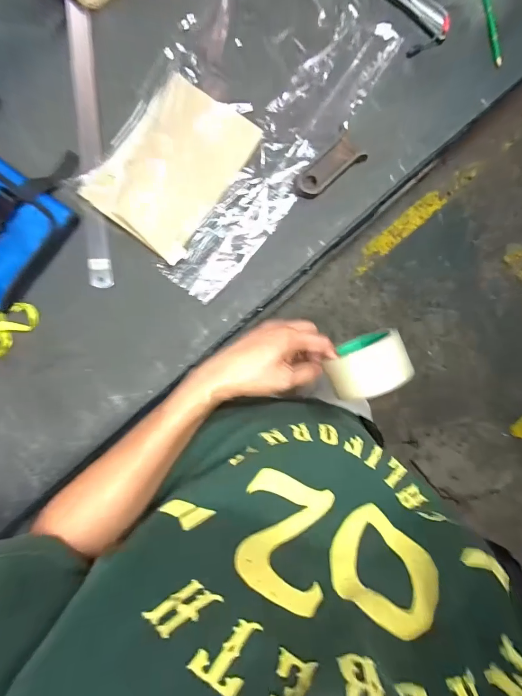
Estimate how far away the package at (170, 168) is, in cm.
50.5
